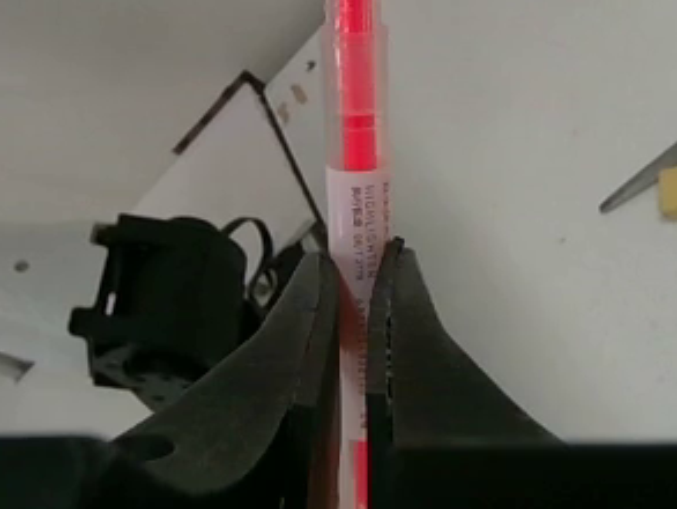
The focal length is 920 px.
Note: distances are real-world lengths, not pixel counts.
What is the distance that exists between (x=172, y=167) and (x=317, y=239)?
0.23 m

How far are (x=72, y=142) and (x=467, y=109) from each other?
349 millimetres

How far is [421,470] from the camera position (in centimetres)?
3.4

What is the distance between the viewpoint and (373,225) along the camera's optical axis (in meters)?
0.14

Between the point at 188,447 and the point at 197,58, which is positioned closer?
the point at 188,447

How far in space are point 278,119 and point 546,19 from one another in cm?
23.8

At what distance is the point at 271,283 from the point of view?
0.59 metres

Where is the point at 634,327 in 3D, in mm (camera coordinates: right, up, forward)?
(130, -32, 400)

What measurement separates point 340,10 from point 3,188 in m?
0.67

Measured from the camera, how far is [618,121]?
450mm

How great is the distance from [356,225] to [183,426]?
58 mm

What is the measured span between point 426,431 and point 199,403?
0.02m

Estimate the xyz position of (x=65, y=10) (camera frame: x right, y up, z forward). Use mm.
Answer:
(-199, 178, 665)

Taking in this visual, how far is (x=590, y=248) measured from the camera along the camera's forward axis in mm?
433

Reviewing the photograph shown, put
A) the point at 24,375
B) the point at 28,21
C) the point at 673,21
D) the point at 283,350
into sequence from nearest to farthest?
the point at 283,350
the point at 673,21
the point at 28,21
the point at 24,375

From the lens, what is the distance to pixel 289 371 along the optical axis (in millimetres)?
96

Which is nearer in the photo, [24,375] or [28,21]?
[28,21]

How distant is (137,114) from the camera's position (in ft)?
2.41

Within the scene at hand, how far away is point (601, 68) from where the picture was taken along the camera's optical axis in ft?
1.55

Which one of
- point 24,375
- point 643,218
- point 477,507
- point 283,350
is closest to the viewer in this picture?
point 477,507

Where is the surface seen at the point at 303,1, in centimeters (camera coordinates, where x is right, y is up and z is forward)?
(-2.8, 20.2, 71.5)

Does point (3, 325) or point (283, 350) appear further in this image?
point (3, 325)

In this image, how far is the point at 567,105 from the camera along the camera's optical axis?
1.573ft
